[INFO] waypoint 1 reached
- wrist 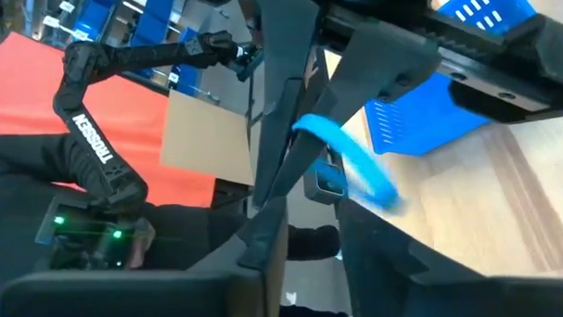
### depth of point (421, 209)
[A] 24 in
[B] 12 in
B

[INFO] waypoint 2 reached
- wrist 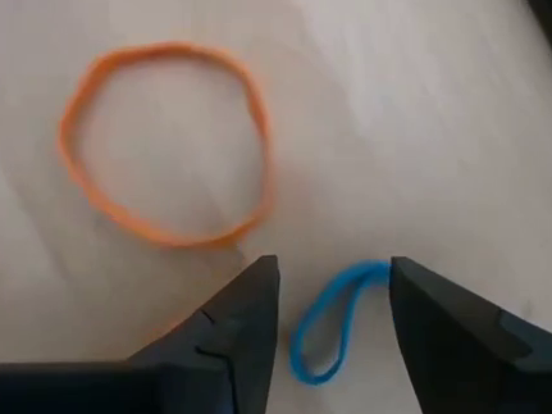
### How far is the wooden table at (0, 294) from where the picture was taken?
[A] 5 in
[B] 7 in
A

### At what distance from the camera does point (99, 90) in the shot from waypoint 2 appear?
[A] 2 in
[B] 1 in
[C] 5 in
C

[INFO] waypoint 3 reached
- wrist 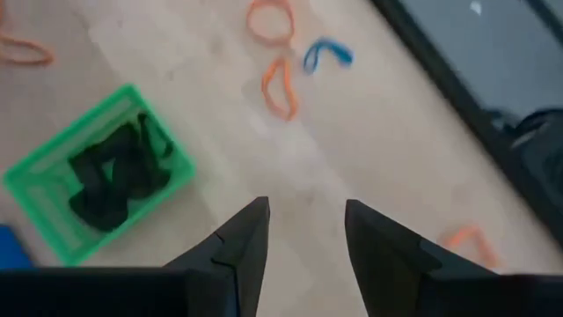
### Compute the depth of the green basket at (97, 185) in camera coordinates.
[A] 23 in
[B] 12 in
B

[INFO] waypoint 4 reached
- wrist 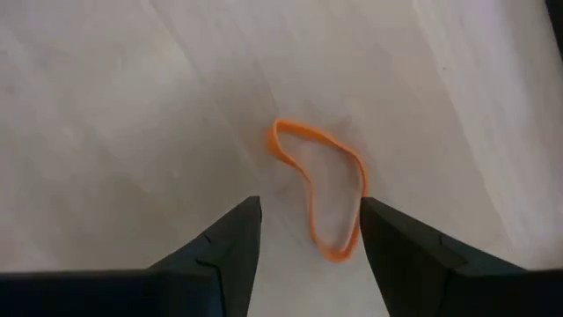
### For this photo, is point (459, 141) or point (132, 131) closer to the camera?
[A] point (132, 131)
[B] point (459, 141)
A

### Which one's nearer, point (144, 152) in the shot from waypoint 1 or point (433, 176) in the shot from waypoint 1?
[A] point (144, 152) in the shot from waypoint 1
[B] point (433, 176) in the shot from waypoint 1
B

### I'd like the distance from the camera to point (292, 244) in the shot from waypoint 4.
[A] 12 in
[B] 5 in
B

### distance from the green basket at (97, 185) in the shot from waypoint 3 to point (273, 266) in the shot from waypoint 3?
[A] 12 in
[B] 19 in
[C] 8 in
C

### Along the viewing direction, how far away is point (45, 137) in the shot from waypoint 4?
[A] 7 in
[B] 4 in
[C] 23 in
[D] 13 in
B

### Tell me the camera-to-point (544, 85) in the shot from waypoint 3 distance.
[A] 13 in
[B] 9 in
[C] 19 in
A

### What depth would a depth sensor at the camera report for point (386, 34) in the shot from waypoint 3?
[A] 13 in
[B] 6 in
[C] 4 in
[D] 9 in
A

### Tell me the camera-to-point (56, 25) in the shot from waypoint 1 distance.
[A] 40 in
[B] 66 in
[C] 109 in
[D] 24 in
C

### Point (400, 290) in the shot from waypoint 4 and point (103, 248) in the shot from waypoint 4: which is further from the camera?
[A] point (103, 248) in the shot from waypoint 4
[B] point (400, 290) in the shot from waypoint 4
A

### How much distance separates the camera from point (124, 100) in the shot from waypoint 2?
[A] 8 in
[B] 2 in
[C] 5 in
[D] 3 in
C

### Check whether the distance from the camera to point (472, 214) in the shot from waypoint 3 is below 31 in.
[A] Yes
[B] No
A

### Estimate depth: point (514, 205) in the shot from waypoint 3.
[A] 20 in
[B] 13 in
B

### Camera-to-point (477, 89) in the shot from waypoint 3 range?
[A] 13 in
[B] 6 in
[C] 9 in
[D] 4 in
A

